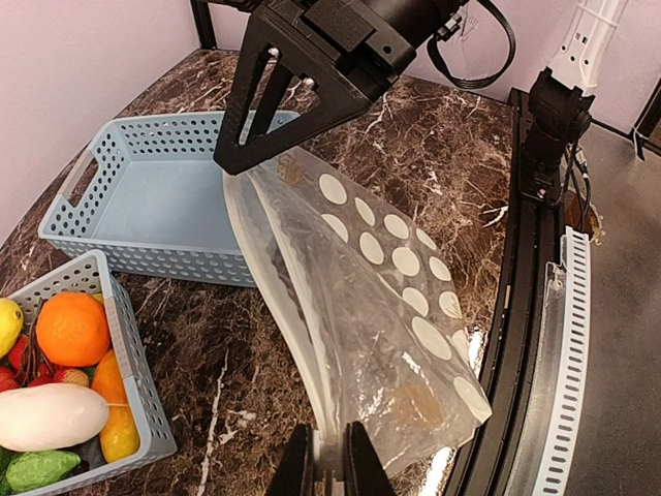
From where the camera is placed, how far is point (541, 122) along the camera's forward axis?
0.388 metres

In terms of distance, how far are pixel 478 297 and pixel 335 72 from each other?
30.3cm

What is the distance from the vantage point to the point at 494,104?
21.64 inches

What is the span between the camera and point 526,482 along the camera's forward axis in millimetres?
243

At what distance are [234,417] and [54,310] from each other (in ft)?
0.627

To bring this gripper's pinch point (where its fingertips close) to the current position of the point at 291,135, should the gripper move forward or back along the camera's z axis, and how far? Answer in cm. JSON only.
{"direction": "forward", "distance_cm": 5.8}

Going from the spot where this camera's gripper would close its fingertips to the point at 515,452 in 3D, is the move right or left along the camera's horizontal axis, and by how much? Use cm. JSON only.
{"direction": "right", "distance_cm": 18.0}

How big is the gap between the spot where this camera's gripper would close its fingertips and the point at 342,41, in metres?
0.141

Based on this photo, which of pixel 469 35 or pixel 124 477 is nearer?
pixel 124 477

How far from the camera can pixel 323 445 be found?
0.281 ft

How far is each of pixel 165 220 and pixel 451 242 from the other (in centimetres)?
35.5

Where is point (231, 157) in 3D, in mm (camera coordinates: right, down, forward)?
(-44, -45, 166)

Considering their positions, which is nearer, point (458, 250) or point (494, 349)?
point (494, 349)

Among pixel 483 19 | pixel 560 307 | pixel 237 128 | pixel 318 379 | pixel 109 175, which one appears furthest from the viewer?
pixel 483 19

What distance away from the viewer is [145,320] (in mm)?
353

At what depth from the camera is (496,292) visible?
13.95 inches

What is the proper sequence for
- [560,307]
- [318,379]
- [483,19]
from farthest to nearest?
[483,19]
[560,307]
[318,379]

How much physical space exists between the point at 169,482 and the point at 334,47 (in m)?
0.360

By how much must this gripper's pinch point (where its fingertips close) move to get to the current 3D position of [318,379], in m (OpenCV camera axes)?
(-0.003, -0.014, 0.012)

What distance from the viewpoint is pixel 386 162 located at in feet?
1.537

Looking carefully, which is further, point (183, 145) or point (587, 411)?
point (183, 145)

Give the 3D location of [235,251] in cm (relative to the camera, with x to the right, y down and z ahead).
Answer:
(-7.4, 0.2, 30.1)

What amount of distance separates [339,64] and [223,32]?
2.649ft

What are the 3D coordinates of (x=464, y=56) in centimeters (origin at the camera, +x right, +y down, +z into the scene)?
(27.8, -37.7, 58.2)

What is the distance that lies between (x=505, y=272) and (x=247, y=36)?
0.357 meters

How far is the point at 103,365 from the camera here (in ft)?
0.897

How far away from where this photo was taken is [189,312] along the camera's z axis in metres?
0.358
